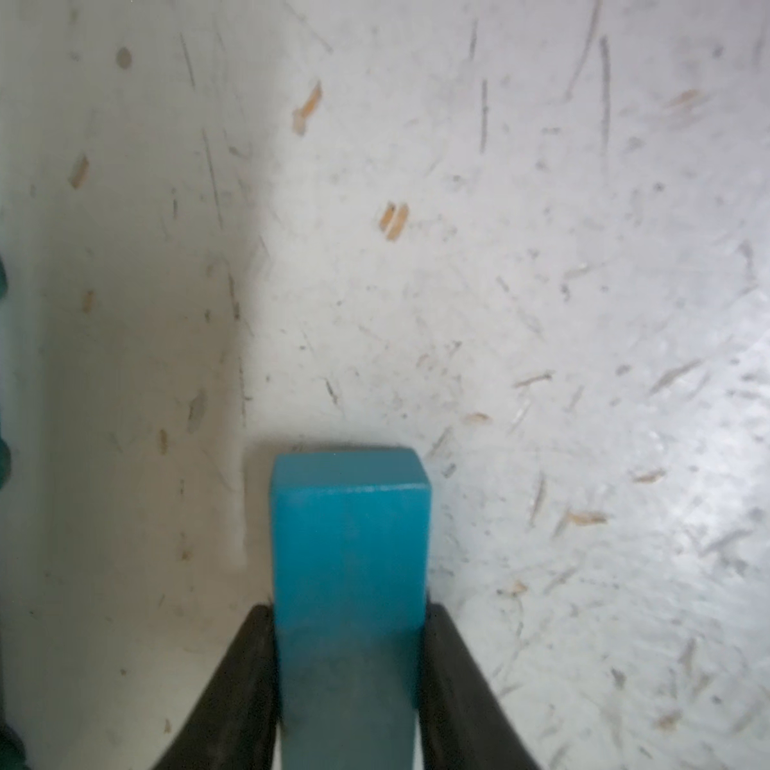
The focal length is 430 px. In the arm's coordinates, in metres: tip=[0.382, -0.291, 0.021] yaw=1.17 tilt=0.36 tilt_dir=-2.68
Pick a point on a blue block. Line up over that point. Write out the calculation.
Blue block: pixel (348, 501)
Where the gripper would land: (349, 625)
Gap right in the image ≈ 0.004 m
Gap up in the image ≈ 0.035 m
Image right, in the arm's axes = (cos(yaw), sin(yaw)) = (cos(1.17), sin(1.17)) = (0.390, 0.921)
Image up, in the arm's axes = (-sin(yaw), cos(yaw)) = (-0.921, 0.390)
Move = gap right × image right + gap up × image up = 0.004 × (0.390, 0.921) + 0.035 × (-0.921, 0.390) = (-0.031, 0.017) m
Goal = tip + move = (0.382, -0.291) + (-0.031, 0.017) = (0.351, -0.274) m
Distance to move = √((-0.031)² + 0.017²) = 0.035 m
Lined up to begin with (within 0.02 m)? 0.035 ≥ 0.02, so no
